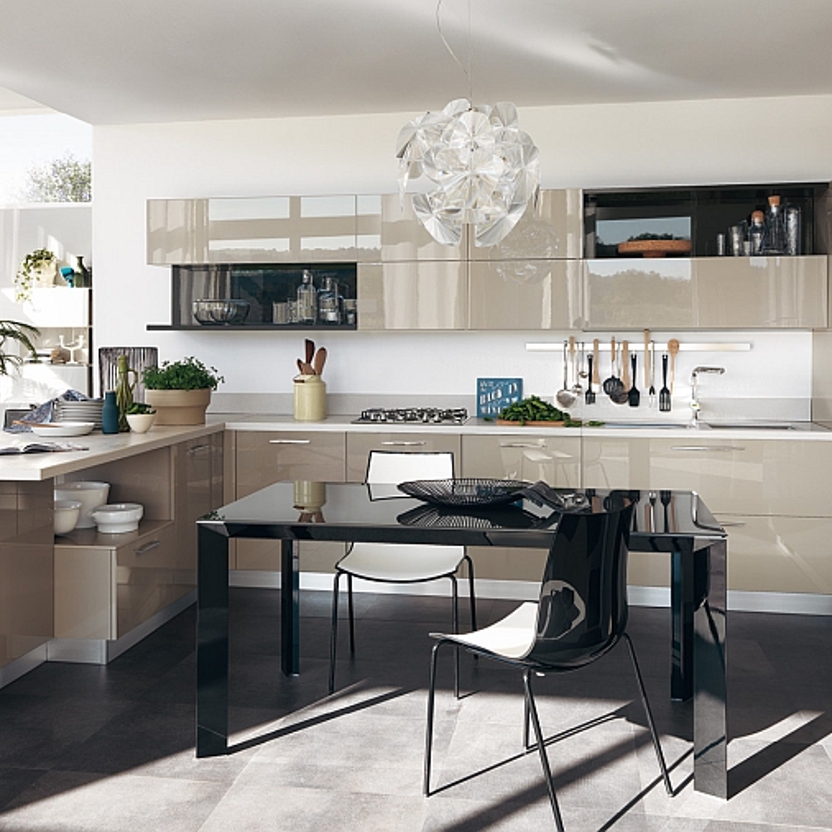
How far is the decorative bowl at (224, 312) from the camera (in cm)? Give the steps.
Opposite edges: (192, 313), (248, 312)
True size ≈ 32.5 cm
Apparent size = sqrt((248 - 192)^2 + (313 - 312)^2) = 56 px
Focal length ≈ 1040 px
Depth = focal length * true size / apparent size = 1040 * 32.5 / 56 = 603.6 cm
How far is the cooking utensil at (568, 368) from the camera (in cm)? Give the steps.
Opposite edges: (573, 336), (564, 410)
True size ≈ 41.9 cm
Apparent size = sqrt((573 - 564)^2 + (410 - 336)^2) = 75 px
Depth = focal length * true size / apparent size = 1040 * 41.9 / 75 = 581.0 cm
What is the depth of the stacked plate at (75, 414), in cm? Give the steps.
Opposite edges: (55, 408), (102, 413)
True size ≈ 21.3 cm
Apparent size = sqrt((102 - 55)^2 + (413 - 408)^2) = 47 px
Depth = focal length * true size / apparent size = 1040 * 21.3 / 47 = 471.3 cm
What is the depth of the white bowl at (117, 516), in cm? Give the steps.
Opposite edges: (91, 515), (143, 512)
True size ≈ 22.2 cm
Apparent size = sqrt((143 - 91)^2 + (515 - 512)^2) = 52 px
Depth = focal length * true size / apparent size = 1040 * 22.2 / 52 = 444.0 cm
